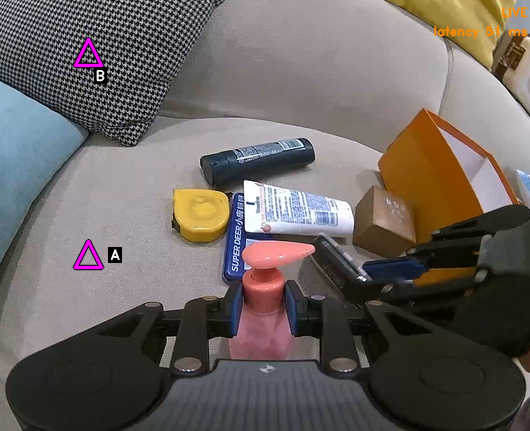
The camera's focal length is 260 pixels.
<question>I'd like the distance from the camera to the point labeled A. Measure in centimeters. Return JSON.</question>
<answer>{"answer_cm": 18.9}</answer>
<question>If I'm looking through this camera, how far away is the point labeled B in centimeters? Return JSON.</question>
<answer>{"answer_cm": 20.3}</answer>
